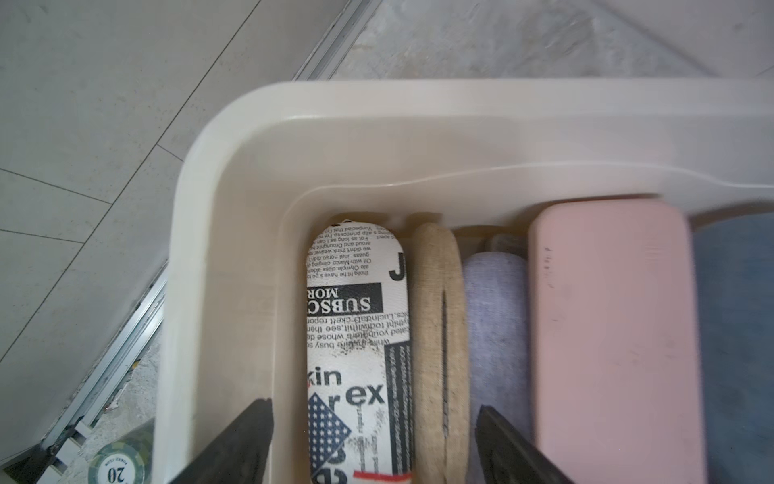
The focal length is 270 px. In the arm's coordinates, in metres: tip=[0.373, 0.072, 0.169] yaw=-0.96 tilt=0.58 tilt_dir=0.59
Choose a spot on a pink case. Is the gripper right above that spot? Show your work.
Pink case: pixel (616, 377)
Where the gripper would land: (375, 363)
Offset right in the picture: about 0.130 m
Offset up in the picture: about -0.007 m
Picture right, in the arm's axes = (cos(yaw), sin(yaw)) = (cos(-0.96), sin(-0.96)) = (0.574, -0.819)
Picture up, in the arm's axes = (-sin(yaw), cos(yaw)) = (0.819, 0.574)
Move = offset right * picture right + offset up * picture up = 0.130 * (0.574, -0.819) + (-0.007) * (0.819, 0.574) = (0.069, -0.110) m
Goal = tip + move = (0.373, 0.072) + (0.069, -0.110) = (0.442, -0.038) m
Distance to move = sqrt(0.069^2 + (-0.110)^2) = 0.130 m
Lined up (within 0.02 m)? 0.130 >= 0.02, so no
